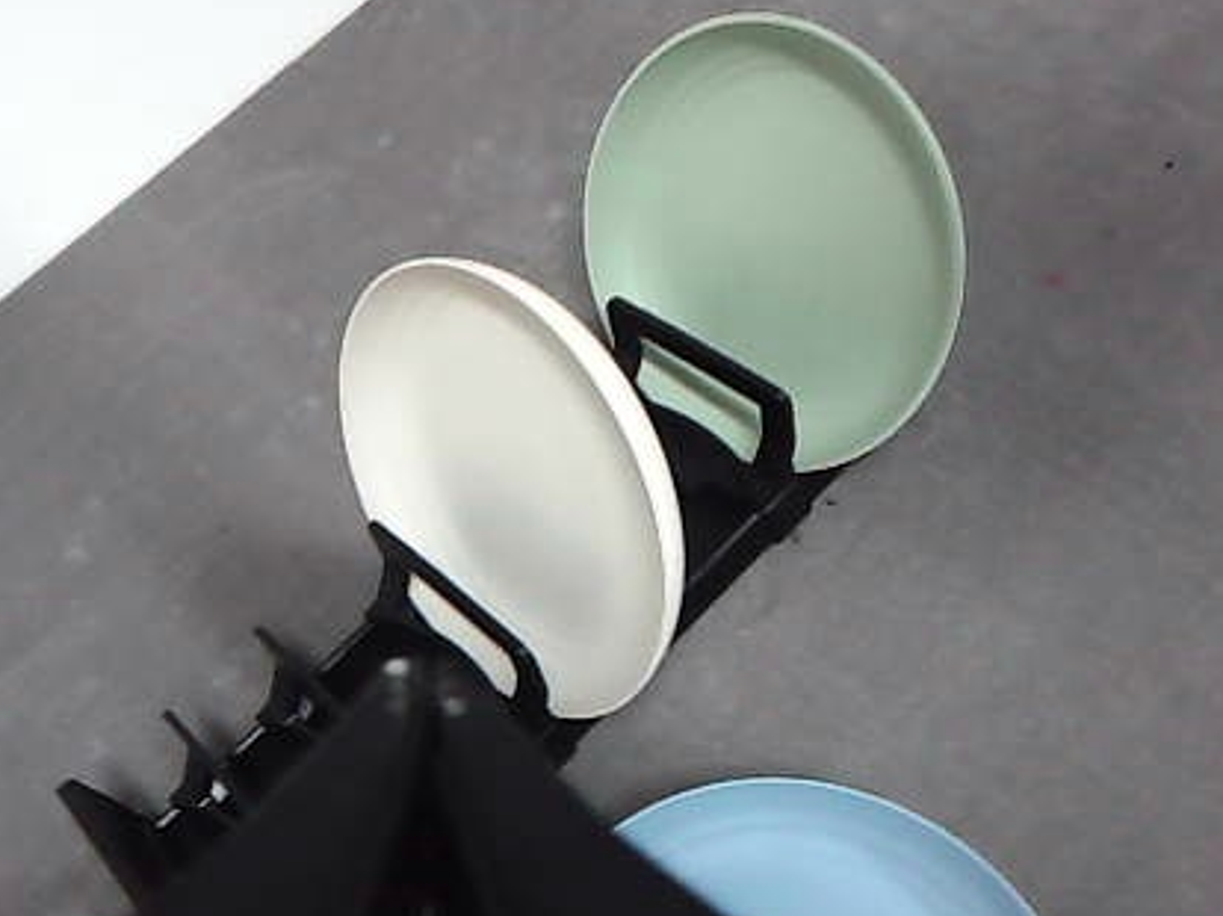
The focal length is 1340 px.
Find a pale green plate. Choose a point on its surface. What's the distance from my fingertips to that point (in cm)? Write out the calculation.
Where the fingertips would meet: at (423, 707), depth ≈ 13.3 cm
Pale green plate: at (772, 205), depth ≈ 60.0 cm
Forward = object depth - fingertip depth = 60.0 - 13.3 = 46.7 cm
Right of the fingertips ≈ 15.6 cm
Down from the fingertips ≈ -13.0 cm
Straight-line distance = sqrt(forward^2 + right^2 + down^2) = sqrt(46.7^2 + 15.6^2 + (-13.0)^2) = 50.9 cm
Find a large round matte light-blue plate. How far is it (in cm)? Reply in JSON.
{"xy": [831, 876], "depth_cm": 51.6}
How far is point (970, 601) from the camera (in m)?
0.57
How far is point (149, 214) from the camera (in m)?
0.90
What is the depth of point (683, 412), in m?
0.64
